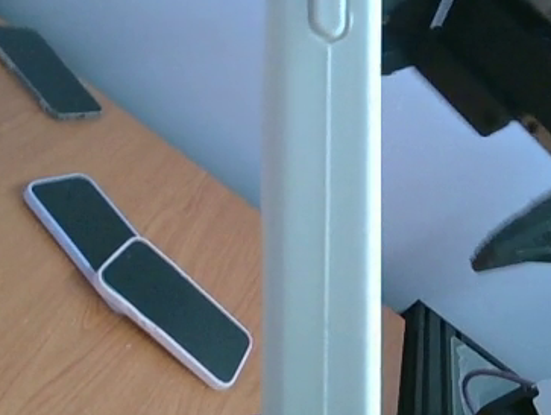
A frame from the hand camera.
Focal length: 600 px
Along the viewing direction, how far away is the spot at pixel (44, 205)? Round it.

approximately 53 cm

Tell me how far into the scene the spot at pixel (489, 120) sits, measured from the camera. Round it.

approximately 25 cm

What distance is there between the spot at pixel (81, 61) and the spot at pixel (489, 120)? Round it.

approximately 66 cm

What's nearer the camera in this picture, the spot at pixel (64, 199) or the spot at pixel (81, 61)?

the spot at pixel (64, 199)

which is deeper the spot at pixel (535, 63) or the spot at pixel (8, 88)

the spot at pixel (8, 88)

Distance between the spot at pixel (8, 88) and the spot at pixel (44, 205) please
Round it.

approximately 19 cm

